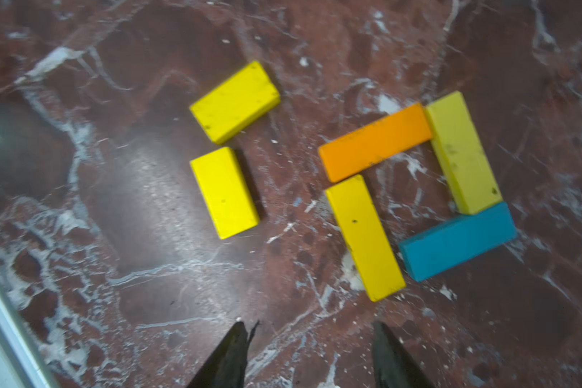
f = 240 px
(1) What is the real-world size of the teal bar at its longest, in cm?
Solution: 9 centimeters
(2) How far from the camera would you say the teal bar is, in cm?
Solution: 19 centimeters
